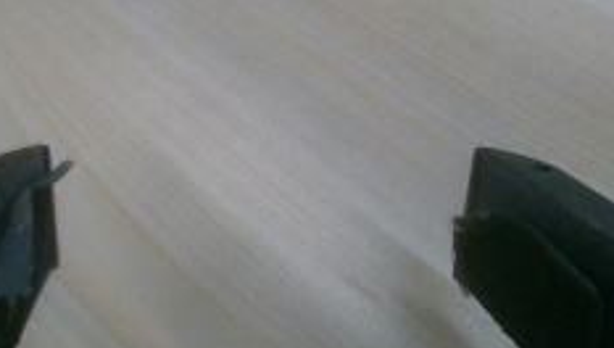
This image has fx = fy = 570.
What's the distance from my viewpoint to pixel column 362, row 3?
It's roughly 157 millimeters from the lens.
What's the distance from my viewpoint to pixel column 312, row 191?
It's roughly 135 millimeters from the lens.
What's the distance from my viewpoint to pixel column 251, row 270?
It's roughly 127 millimeters from the lens.
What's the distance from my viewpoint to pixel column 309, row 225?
It's roughly 132 millimeters from the lens.
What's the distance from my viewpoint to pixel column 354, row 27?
It's roughly 154 millimeters from the lens.
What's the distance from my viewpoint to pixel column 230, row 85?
It's roughly 146 millimeters from the lens.
